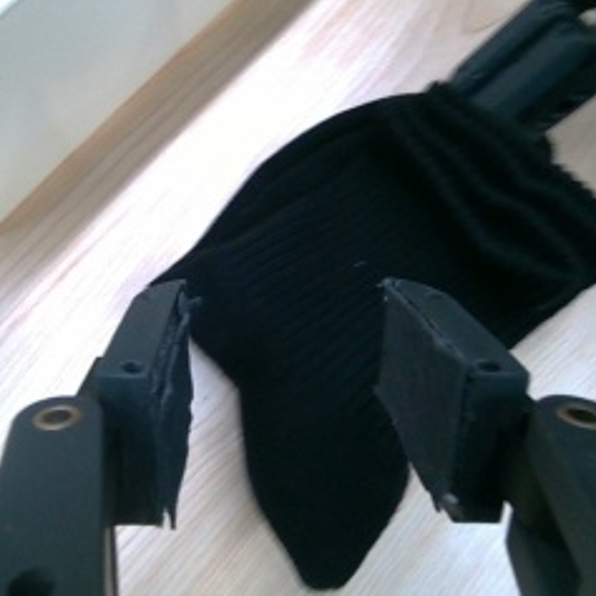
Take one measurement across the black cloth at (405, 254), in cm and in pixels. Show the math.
True span ≈ 12.0 cm
Endpoints: (244, 438), (515, 130)
Apparent span = sqrt((515 - 244)^2 + (438 - 130)^2) = 410 px
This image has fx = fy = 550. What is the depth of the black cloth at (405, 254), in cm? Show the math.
Depth = focal length * true span / apparent span = 550 * 12.0 / 410 = 16.1 cm
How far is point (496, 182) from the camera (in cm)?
16.1
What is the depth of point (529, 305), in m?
0.166
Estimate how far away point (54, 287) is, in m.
0.184
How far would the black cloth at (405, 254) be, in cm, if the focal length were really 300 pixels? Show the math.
Depth = focal length * true span / apparent span = 300 * 12.0 / 410 = 8.8 cm
